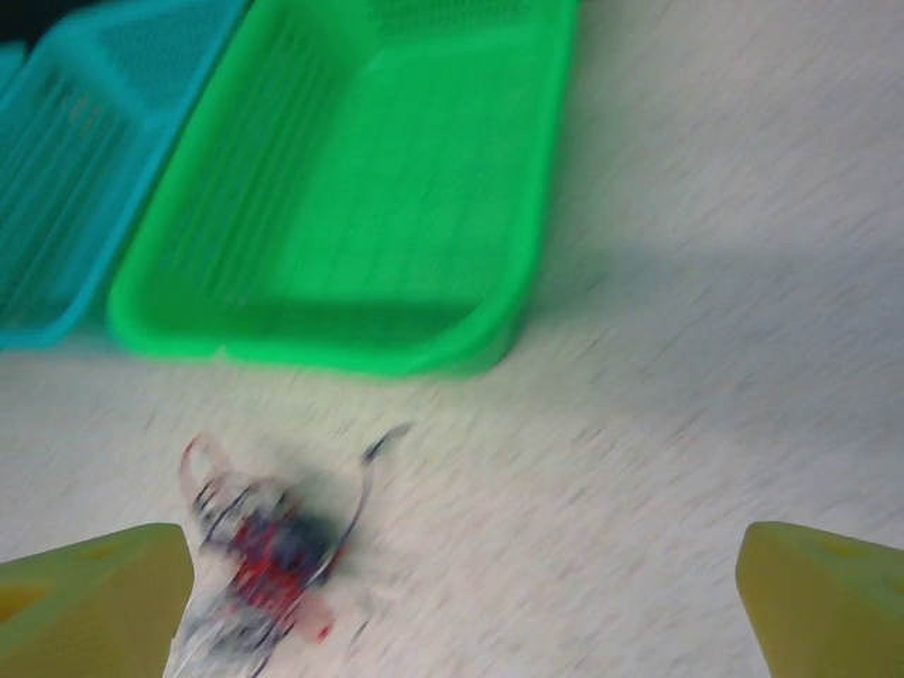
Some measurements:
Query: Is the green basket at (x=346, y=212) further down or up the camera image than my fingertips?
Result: up
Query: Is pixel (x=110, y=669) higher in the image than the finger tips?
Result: no
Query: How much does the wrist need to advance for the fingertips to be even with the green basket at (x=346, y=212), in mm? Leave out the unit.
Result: 361
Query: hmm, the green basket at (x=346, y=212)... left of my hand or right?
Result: left
